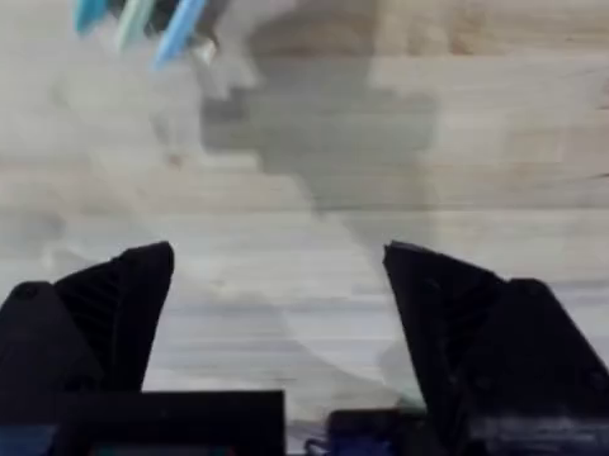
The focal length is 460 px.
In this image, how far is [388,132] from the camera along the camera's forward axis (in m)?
0.400

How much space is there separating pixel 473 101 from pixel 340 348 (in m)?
0.273

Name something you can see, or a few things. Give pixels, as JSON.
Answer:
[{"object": "plates", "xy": [138, 19]}]

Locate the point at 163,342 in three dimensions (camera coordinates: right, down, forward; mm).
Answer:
(-146, 119, 473)

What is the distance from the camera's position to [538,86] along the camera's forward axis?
39.5 centimetres

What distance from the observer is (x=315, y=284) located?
458mm

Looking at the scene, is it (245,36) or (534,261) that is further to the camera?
(534,261)

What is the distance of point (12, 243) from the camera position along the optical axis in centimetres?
41.4

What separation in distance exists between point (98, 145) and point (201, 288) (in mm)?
163

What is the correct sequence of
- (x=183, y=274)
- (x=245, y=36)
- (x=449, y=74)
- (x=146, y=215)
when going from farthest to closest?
1. (x=183, y=274)
2. (x=146, y=215)
3. (x=449, y=74)
4. (x=245, y=36)

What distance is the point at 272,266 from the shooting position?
17.55 inches

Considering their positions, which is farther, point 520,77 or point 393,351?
point 393,351

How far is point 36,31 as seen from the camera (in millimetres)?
345

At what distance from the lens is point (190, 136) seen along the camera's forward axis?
388 millimetres

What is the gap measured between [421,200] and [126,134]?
267 millimetres

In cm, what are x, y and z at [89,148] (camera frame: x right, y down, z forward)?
(-18.4, -6.8, 38.5)

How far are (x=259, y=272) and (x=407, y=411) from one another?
0.805 feet

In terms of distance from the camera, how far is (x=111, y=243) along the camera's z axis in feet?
1.385
